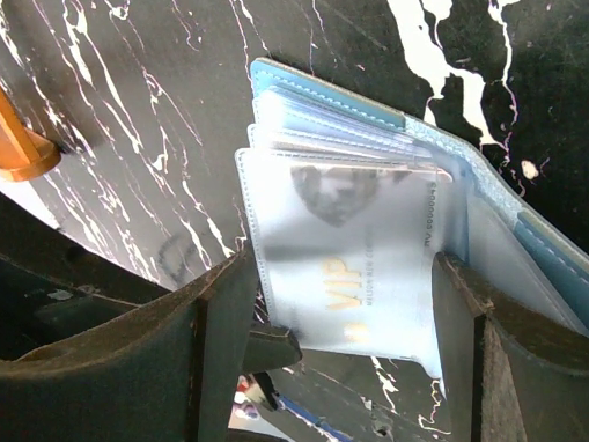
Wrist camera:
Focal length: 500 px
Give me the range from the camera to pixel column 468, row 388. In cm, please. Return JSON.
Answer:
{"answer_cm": 9.9}
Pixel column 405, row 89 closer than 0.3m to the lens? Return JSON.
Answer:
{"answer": true}
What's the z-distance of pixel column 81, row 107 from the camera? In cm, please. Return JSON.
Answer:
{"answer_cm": 31.6}
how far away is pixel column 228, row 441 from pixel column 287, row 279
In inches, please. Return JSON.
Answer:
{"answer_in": 2.0}
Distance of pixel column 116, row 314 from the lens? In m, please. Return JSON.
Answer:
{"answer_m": 0.172}
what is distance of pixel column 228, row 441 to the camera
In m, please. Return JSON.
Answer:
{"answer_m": 0.151}
